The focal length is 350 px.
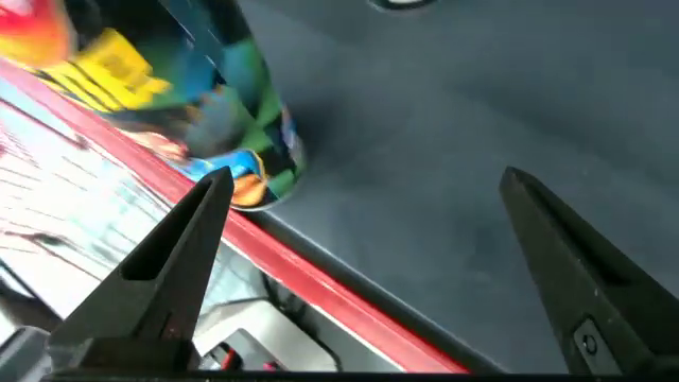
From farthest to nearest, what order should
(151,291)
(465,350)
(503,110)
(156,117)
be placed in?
1. (503,110)
2. (465,350)
3. (156,117)
4. (151,291)

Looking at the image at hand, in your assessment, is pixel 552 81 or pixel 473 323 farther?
pixel 552 81

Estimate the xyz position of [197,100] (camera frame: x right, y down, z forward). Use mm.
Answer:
(-46, -30, 116)

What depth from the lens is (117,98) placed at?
10.0 cm

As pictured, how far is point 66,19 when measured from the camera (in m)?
0.08

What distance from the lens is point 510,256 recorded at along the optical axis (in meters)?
0.19

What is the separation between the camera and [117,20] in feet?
0.27

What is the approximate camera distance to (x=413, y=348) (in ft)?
0.60

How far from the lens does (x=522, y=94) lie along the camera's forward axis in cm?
22.1

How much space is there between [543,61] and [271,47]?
0.19 m

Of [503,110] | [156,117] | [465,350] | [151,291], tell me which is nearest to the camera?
[151,291]

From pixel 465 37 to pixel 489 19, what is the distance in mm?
24

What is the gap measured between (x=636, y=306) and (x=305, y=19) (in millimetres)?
271

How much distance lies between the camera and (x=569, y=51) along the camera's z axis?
23.0cm

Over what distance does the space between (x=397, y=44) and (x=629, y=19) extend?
0.16 meters

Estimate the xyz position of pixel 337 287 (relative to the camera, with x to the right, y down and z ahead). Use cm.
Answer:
(0.1, 5.6, 19.7)

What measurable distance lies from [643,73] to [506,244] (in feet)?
0.49

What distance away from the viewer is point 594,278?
0.08 metres

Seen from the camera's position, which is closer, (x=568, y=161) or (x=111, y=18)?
(x=111, y=18)

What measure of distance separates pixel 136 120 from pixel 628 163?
249 millimetres

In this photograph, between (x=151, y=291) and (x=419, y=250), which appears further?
(x=419, y=250)

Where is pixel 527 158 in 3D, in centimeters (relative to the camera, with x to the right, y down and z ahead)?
(11.5, -1.8, 20.5)

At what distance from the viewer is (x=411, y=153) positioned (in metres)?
0.22
